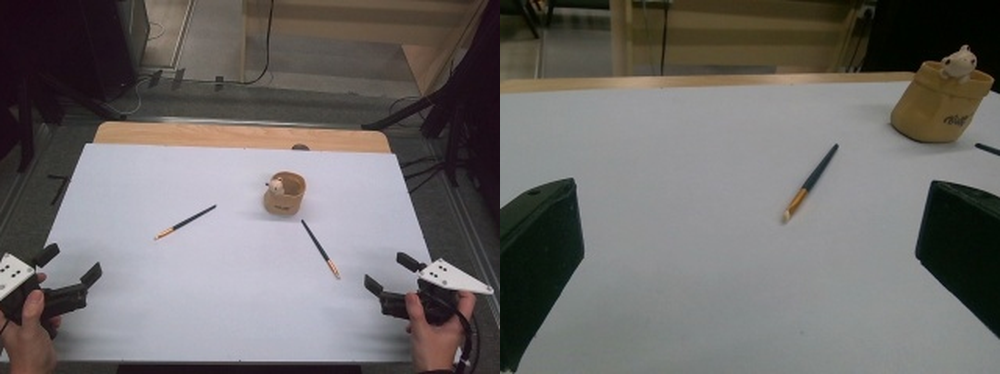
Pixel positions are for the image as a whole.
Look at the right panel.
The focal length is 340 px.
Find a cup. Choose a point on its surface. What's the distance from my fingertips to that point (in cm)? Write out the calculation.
Where the fingertips would meet: at (743, 193), depth ~ 11.2 cm
Cup: at (939, 109), depth ~ 37.3 cm
Forward = object depth - fingertip depth = 37.3 - 11.2 = 26.1 cm
Right of the fingertips ~ 24.1 cm
Down from the fingertips ~ -8.8 cm
Distance = sqrt(forward**2 + right**2 + down**2) = sqrt(26.1**2 + 24.1**2 + (-8.8)**2) = 36.6 cm
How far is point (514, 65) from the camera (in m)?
2.356
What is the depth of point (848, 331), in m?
0.186
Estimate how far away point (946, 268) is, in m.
0.085
